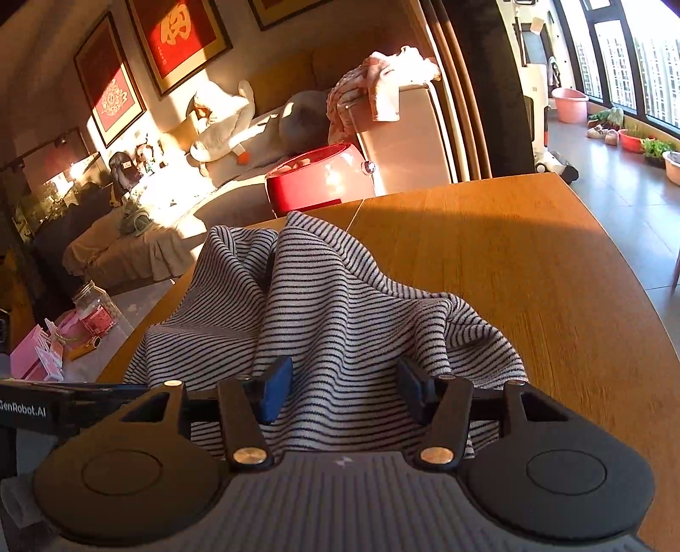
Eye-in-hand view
Say the depth of the red round container near (319, 178).
A: 64.8 centimeters
B: 22.2 centimeters
C: 45.3 centimeters
D: 31.7 centimeters
-> A
What's the camera-distance offset of the plush toy near (221, 123) beyond the jar near (96, 309)?
A: 83.6 centimeters
B: 120.9 centimeters
-> A
In terms of depth, which comes first from the camera: the table near (510, 263) or point (210, 177)?
A: the table near (510, 263)
B: point (210, 177)
-> A
Point (340, 217) or point (116, 150), farther from camera?
A: point (340, 217)
B: point (116, 150)
-> B
Is the gap between the camera and point (513, 223) smaller than 10 centimeters?
A: Yes
B: No
-> B
How much distance lies between the plush toy near (221, 123) and the jar near (96, 309), point to point?
A: 426.3 centimeters
B: 128.5 centimeters
C: 234.1 centimeters
D: 776.5 centimeters
-> B
